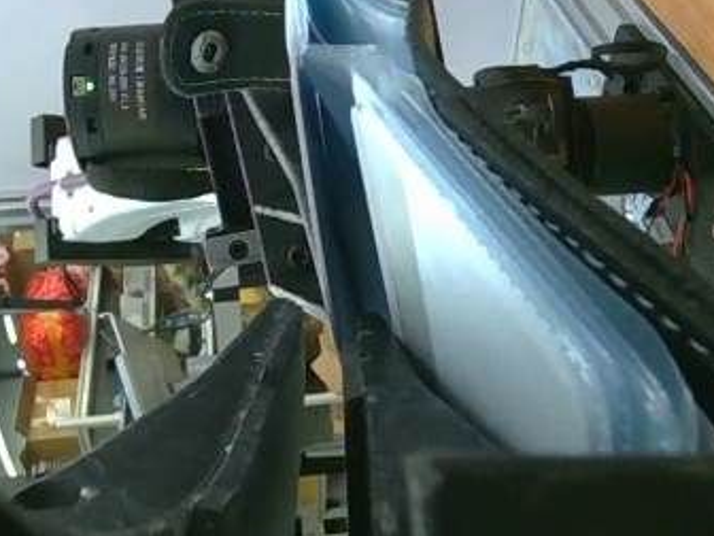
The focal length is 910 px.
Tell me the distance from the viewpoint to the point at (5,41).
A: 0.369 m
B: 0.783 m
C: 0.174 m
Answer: B
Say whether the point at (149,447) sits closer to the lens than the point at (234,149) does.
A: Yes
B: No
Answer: A
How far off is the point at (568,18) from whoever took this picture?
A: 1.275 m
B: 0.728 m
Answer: B
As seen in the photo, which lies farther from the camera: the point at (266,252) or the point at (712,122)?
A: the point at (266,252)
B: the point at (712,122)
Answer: B
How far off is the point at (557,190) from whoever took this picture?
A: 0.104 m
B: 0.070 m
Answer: A
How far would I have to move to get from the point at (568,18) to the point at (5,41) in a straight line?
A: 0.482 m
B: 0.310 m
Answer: A
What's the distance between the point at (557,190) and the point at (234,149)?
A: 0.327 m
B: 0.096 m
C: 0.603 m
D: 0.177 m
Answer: D
